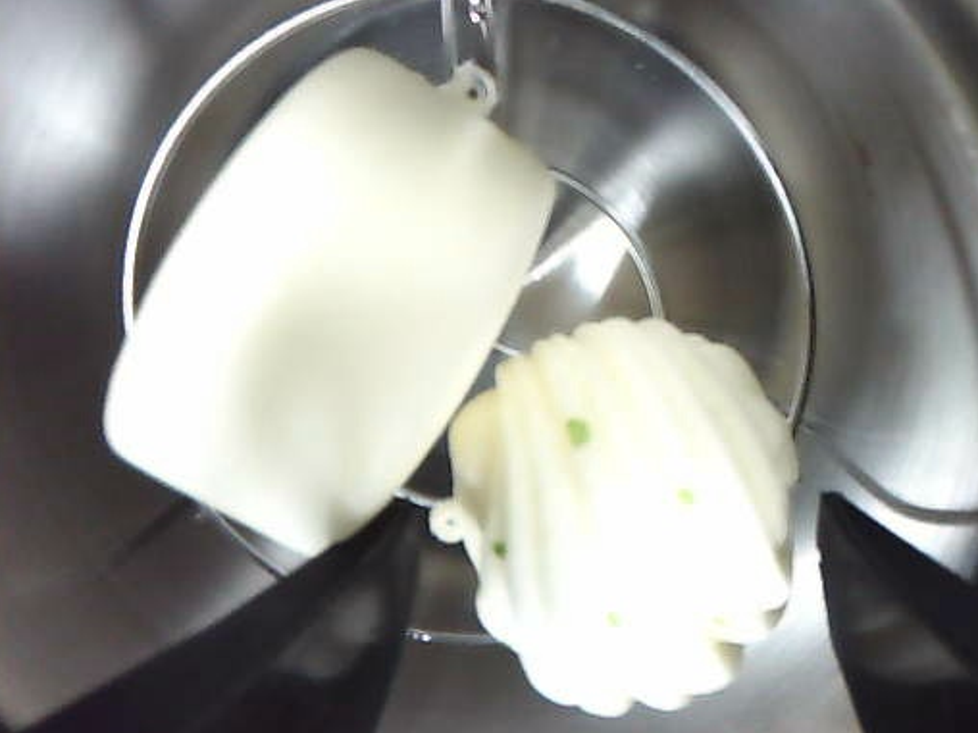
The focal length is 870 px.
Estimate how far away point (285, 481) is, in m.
0.100
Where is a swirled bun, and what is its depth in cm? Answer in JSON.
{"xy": [632, 512], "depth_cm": 11.4}
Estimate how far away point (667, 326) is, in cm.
12.8
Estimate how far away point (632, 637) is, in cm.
11.5
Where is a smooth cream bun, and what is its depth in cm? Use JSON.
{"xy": [322, 349], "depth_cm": 10.0}
